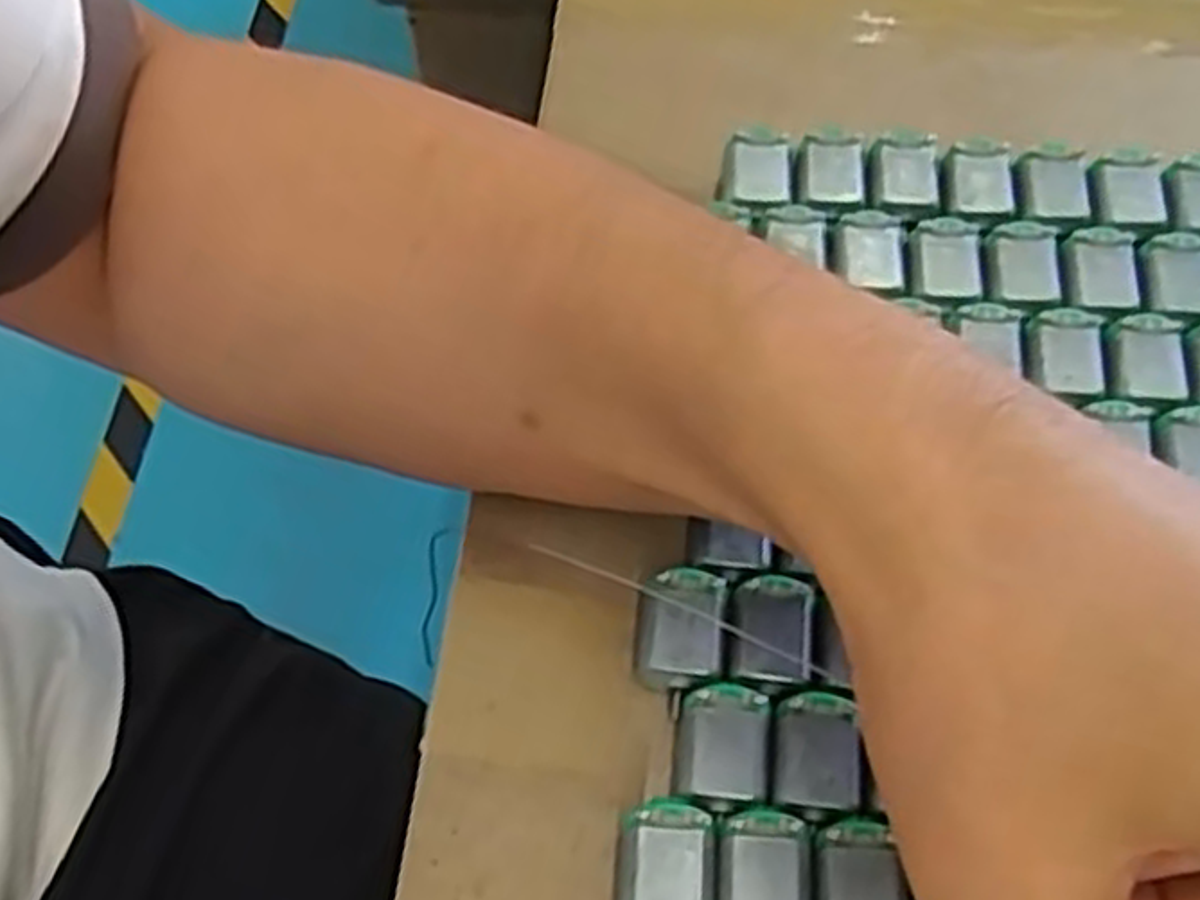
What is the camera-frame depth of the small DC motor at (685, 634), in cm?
27.1
